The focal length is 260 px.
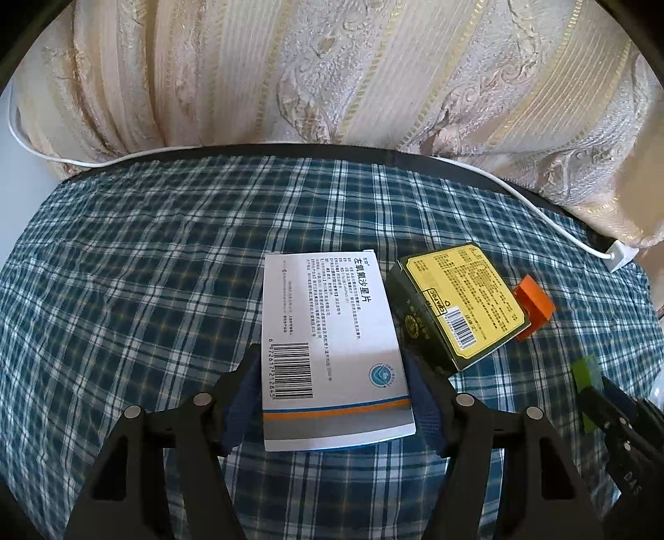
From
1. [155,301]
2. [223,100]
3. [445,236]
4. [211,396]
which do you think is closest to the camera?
[211,396]

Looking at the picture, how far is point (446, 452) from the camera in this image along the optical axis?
5.9 centimetres

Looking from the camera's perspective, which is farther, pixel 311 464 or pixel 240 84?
pixel 240 84

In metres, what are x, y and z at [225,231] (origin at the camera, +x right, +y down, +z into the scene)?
(-0.080, -0.037, 0.177)

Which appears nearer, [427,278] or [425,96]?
[427,278]

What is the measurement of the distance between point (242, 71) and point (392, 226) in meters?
0.220

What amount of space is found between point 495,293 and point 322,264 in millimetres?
99

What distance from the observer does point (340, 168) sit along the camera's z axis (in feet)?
0.780

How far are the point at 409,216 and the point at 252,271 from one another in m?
0.132

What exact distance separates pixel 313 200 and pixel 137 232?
159mm

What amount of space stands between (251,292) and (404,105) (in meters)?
0.235

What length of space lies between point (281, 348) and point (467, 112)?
0.284m

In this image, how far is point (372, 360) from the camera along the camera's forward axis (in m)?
0.109

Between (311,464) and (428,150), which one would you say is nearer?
(311,464)

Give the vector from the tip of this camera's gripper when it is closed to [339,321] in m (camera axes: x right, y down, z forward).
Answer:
(0.003, -0.016, -0.011)

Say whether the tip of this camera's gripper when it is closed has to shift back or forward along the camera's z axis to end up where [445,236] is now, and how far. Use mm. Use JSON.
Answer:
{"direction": "forward", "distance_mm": 59}

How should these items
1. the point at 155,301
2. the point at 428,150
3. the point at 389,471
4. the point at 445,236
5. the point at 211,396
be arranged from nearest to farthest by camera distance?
the point at 211,396 < the point at 389,471 < the point at 155,301 < the point at 445,236 < the point at 428,150

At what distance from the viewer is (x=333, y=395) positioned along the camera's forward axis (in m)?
0.100

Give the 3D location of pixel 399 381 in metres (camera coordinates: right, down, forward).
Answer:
(0.029, 0.044, 0.103)

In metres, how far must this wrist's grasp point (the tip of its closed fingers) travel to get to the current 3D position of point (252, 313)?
0.050

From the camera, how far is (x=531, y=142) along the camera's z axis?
19.0 centimetres

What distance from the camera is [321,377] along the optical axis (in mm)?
104

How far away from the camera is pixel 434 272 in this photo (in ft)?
0.412

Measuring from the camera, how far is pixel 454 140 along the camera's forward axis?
23.7cm

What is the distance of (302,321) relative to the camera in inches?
4.66

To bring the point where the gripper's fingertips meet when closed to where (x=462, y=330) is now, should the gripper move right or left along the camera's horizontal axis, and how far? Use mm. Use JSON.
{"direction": "right", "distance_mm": 61}

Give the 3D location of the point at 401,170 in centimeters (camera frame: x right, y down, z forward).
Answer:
(7.4, -11.9, 24.8)
